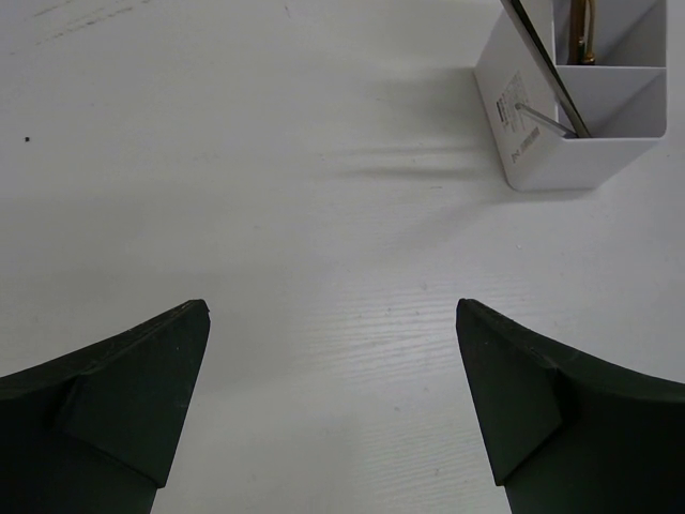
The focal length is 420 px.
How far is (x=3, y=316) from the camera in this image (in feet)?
0.874

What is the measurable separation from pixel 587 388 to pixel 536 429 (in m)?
0.023

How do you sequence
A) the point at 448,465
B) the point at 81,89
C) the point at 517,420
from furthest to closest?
1. the point at 81,89
2. the point at 448,465
3. the point at 517,420

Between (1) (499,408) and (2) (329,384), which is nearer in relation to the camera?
(1) (499,408)

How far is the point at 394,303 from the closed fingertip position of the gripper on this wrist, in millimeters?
162

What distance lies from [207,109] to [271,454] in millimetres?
270

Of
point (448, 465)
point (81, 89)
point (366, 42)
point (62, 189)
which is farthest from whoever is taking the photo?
point (366, 42)

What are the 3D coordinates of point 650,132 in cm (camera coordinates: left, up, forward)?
(-23.2, 10.0, 31.6)

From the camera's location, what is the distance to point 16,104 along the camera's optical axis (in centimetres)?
32.5

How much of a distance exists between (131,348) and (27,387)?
0.025 meters

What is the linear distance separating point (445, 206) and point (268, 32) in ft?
0.764

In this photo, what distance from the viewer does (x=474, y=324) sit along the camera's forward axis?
0.131m

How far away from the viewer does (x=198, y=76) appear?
1.175ft

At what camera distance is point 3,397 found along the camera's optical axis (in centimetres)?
6.6

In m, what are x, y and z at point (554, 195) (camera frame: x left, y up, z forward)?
(-0.182, 0.059, 0.361)

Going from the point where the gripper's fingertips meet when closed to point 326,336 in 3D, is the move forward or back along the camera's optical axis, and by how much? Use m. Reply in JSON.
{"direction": "forward", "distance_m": 0.140}

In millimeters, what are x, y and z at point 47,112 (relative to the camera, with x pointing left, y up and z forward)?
(234, 118, 326)

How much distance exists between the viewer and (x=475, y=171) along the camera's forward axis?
35.9 centimetres

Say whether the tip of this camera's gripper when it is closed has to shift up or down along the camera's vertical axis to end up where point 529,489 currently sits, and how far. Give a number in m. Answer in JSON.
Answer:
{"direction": "down", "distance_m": 0.035}

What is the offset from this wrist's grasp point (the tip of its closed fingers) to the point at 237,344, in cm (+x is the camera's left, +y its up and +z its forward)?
(6.7, -3.8, 13.0)

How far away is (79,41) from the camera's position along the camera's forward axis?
356mm

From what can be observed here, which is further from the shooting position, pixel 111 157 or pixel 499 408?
pixel 111 157

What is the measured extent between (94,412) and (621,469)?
9.5 centimetres

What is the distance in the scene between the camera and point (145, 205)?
0.308 m

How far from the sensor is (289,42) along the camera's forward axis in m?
0.387

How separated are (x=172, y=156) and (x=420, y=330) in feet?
0.758

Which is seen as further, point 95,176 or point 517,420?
point 95,176
